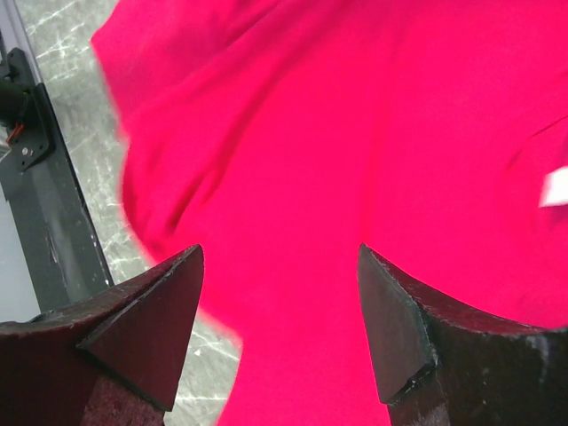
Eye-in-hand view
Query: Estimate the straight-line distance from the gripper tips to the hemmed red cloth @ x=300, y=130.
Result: 8.7 inches
